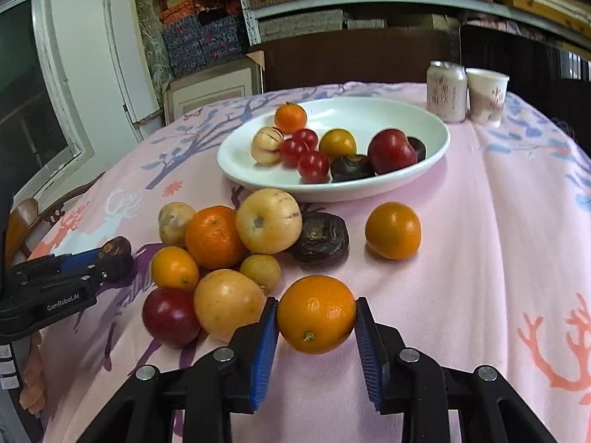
Operator: Filling the blank in 'the orange fruit at (317, 310) is to the ___ of the tangerine at (173, 267)', which word makes it true, right or left?
Robot: right
Operator: Assuming the orange fruit at (317, 310) and the tangerine at (173, 267) were identical in real size, which would cover more pixels, the tangerine at (173, 267) or the orange fruit at (317, 310)?
Robot: the orange fruit
Operator: Turning the image 90 degrees clockwise, in which half would the paper cup at (485, 84) land, bottom or top?
Robot: bottom
Operator: If the picture were rotated 90 degrees to the right, would the tangerine at (173, 267) sit above or below the orange fruit at (317, 310)?
Robot: above
Operator: A tight bounding box around the paper cup at (485, 84) must grow to also include the large red fruit at (170, 320). Which side edge has to be pushed outward, the left or right one?
Robot: left
